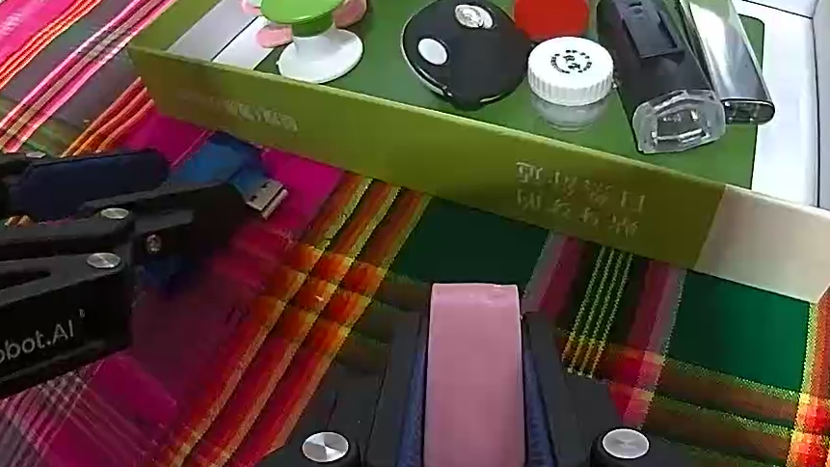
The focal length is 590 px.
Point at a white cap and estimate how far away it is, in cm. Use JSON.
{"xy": [568, 68], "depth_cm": 17.7}
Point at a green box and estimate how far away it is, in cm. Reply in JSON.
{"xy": [771, 207], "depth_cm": 12.0}
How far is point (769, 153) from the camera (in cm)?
17.1
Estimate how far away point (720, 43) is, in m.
0.192
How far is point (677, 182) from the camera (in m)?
0.127
